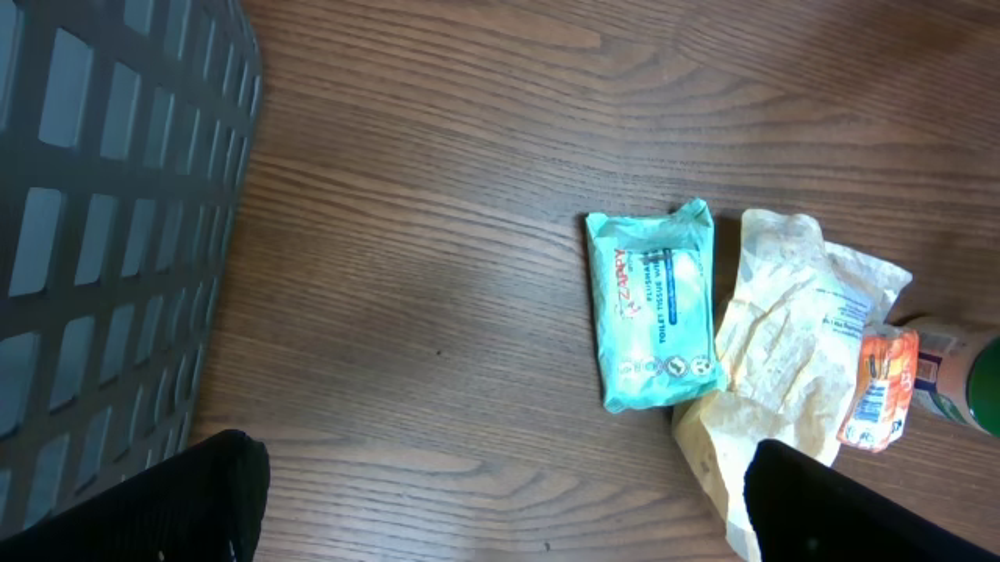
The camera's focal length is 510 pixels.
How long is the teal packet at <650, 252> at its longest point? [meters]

0.119 meters

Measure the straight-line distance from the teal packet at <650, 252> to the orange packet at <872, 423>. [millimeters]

176 millimeters

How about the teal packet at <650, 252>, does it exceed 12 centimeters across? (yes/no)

No

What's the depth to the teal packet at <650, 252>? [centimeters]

30.6 centimeters

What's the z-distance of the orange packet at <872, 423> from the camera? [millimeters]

311 millimeters

